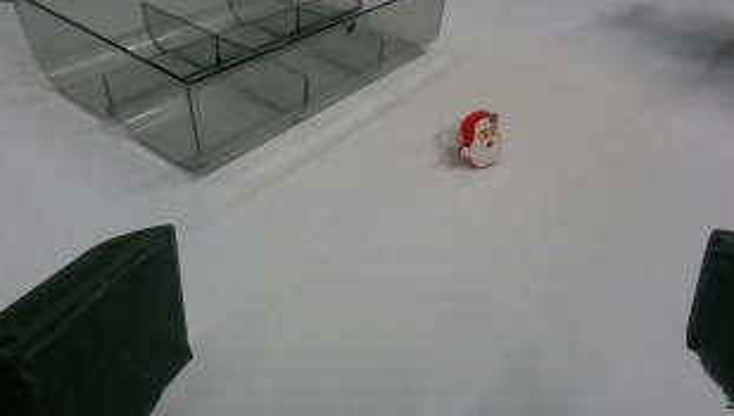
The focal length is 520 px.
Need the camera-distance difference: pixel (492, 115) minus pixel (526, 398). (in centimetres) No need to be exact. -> 8
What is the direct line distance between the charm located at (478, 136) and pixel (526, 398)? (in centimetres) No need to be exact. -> 12
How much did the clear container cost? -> Can't tell from the photo
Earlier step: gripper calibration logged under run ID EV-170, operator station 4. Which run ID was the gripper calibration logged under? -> EV-170
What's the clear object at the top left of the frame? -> A transparent plastic tray with dividers
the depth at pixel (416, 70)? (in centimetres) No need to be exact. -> 31
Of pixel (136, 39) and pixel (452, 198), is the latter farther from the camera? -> no
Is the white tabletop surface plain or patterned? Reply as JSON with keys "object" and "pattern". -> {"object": "tabletop", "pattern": "plain"}
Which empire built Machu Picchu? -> The Inca Empire
